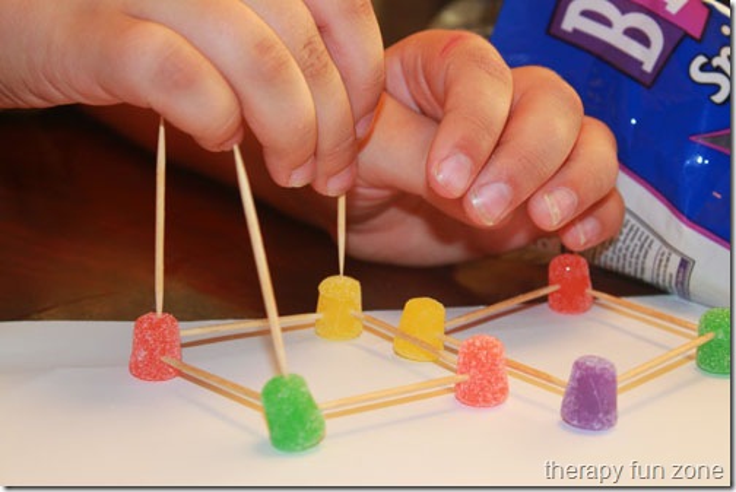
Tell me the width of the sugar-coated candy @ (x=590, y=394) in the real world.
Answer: 13 mm
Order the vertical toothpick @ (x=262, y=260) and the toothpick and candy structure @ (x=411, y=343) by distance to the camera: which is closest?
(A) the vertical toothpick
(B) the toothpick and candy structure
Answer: (A) the vertical toothpick
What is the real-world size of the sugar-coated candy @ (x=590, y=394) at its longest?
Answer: 19 mm
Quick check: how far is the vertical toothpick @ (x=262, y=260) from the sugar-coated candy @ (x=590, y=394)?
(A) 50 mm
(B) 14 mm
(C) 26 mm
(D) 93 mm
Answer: (D) 93 mm
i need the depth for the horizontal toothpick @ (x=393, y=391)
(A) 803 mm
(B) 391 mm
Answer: (B) 391 mm
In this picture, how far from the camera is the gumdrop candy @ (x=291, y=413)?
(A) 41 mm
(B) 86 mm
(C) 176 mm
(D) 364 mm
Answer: (D) 364 mm
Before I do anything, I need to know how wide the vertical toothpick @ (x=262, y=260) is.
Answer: 2 mm
